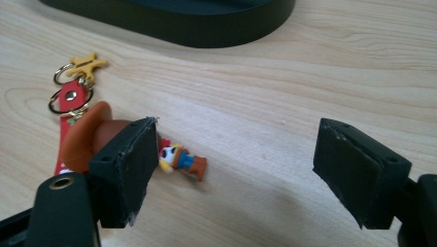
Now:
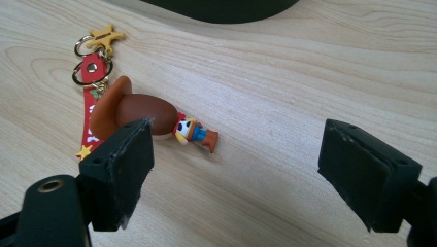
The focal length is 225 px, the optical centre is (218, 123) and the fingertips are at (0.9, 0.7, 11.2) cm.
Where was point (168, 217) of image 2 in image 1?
out of view
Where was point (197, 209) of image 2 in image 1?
out of view
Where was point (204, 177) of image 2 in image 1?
[192, 209]
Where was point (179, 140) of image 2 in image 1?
[164, 168]
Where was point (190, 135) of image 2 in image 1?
[175, 162]
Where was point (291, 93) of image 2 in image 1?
[281, 113]
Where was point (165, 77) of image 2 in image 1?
[149, 103]
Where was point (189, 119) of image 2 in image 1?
[174, 146]
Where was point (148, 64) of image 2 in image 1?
[132, 90]
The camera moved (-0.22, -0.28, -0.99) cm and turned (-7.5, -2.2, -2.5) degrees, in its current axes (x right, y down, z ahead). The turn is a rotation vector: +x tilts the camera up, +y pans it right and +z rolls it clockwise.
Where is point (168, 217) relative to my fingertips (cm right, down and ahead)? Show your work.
Same point in image 1: out of view, so can't triangulate
Estimated depth ≈ 12.6 cm
Right of the camera = (x - centre x) × depth / focal length = (168 - 218) × 12.6 / 225 = -2.8 cm
Down from the camera = (y - centre y) × depth / focal length = (217 - 123) × 12.6 / 225 = 5.3 cm
Offset = (right, down, depth) - fingertips = (-2.8, 5.3, 12.6) - (0.9, 0.7, 11.2) = (-3.7, 4.6, 1.4) cm
Between the fingers? no
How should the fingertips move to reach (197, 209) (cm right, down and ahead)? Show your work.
Same point in image 1: out of view, so can't triangulate
Estimated depth ≈ 12.6 cm
Right of the camera = (x - centre x) × depth / focal length = (197 - 218) × 12.6 / 225 = -1.2 cm
Down from the camera = (y - centre y) × depth / focal length = (209 - 123) × 12.6 / 225 = 4.8 cm
Offset = (right, down, depth) - fingertips = (-1.2, 4.8, 12.6) - (0.9, 0.7, 11.2) = (-2.1, 4.1, 1.4) cm
Between the fingers? no
